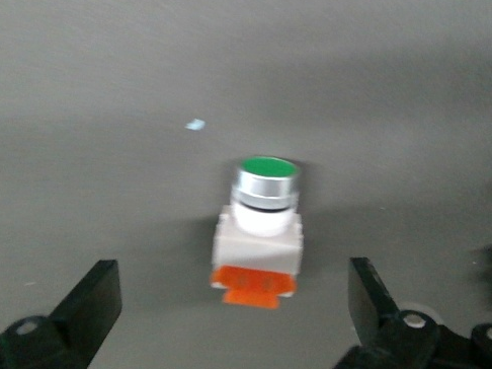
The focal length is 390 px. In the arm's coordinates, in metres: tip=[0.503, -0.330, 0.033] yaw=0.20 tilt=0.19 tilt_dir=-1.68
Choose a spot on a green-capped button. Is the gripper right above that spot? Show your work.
Green-capped button: at (260, 228)
Spot straight below the gripper: (238, 269)
Offset right in the image ≈ 0.010 m
Offset up in the image ≈ 0.019 m
Image right, in the arm's axes = (cos(yaw), sin(yaw)) = (cos(0.20), sin(0.20)) = (0.980, 0.199)
Image up, in the arm's axes = (-sin(yaw), cos(yaw)) = (-0.199, 0.980)
Move = offset right · image right + offset up · image up = 0.010 · (0.980, 0.199) + 0.019 · (-0.199, 0.980) = (0.006, 0.021) m
Goal = tip + move = (0.503, -0.330) + (0.006, 0.021) = (0.509, -0.309) m
Length of the move = √(0.006² + 0.021²) = 0.022 m
Lined up (within 0.02 m)? 0.022 ≥ 0.02, so no
